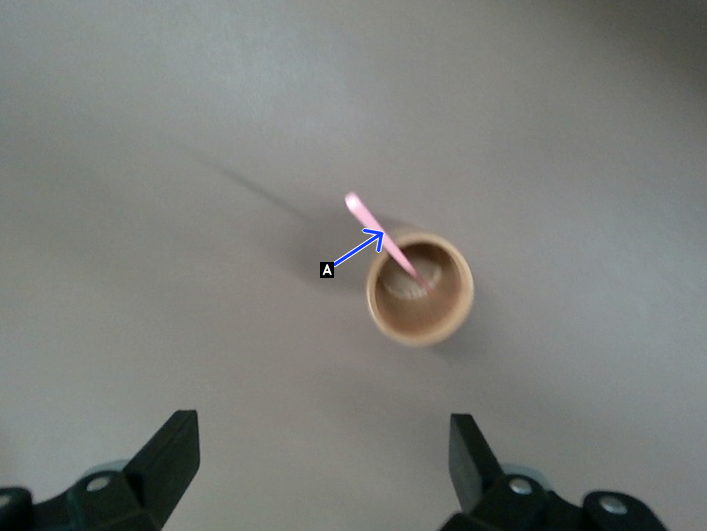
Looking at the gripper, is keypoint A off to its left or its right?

right

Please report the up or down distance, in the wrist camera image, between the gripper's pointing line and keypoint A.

Shift 0.066 m up to line up.

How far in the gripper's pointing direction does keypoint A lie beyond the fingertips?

0.164 m in the pointing direction.

